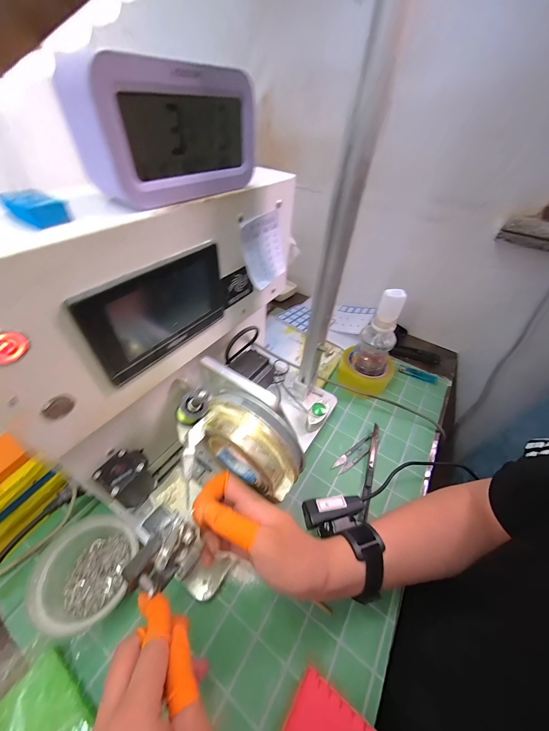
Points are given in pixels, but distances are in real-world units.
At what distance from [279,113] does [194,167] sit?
0.53 meters

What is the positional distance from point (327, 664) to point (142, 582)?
0.22m

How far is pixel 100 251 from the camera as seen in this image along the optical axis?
179 millimetres

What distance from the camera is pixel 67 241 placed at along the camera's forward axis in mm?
162

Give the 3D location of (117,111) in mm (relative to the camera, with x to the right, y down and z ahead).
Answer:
(-94, -153, 159)

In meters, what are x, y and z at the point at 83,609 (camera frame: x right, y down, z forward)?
(-0.197, 0.252, 0.273)

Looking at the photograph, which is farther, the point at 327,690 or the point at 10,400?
the point at 327,690

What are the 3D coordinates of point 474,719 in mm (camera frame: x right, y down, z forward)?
(209, 371, 276)

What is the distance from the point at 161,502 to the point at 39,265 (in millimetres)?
296

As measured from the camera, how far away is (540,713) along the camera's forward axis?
27.2 cm

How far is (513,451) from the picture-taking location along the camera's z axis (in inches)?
22.34

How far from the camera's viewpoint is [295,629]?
0.29 metres

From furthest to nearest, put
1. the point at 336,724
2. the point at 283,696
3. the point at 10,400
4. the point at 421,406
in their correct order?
the point at 421,406 > the point at 283,696 > the point at 336,724 > the point at 10,400

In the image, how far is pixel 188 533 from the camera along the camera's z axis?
0.755 ft

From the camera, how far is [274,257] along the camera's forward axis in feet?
1.12

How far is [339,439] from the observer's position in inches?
17.97

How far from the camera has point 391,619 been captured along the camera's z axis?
30.0cm

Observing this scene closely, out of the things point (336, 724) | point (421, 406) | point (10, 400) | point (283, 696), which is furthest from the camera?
point (421, 406)

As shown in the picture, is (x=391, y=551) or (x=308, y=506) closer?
(x=391, y=551)

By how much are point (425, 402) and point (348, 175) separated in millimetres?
432

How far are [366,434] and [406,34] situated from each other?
456 mm

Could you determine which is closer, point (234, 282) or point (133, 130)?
point (133, 130)

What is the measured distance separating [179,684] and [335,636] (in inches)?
7.04
